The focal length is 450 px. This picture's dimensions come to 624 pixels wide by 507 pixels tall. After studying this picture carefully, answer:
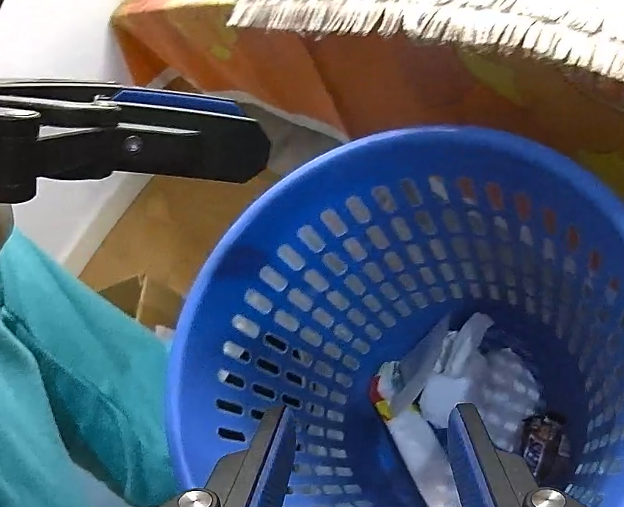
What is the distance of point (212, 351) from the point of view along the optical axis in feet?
0.850

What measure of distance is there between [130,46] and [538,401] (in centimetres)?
81.5

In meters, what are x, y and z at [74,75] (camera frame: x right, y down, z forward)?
(-0.434, -0.325, 0.688)

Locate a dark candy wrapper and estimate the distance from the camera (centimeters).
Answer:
[545,442], 31.4 centimeters

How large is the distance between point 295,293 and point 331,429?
0.421 ft

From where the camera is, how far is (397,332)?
15.44 inches

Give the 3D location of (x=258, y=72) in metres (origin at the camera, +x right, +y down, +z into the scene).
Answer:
(-0.059, -0.187, 0.438)

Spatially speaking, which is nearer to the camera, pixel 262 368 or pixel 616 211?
pixel 616 211

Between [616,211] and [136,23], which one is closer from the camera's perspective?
[616,211]

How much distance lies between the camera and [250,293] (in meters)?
0.279

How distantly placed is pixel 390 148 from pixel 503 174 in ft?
0.208

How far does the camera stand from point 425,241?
30.8cm

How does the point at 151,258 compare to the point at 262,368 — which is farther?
the point at 151,258

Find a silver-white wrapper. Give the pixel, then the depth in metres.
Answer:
(432, 472), 0.328 metres

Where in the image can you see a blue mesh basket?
(418, 222)

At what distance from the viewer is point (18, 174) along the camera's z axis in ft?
0.259

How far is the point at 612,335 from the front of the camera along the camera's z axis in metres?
0.196

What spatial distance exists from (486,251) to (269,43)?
237mm

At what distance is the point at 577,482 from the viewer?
0.224 metres

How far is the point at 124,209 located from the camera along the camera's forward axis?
870 mm
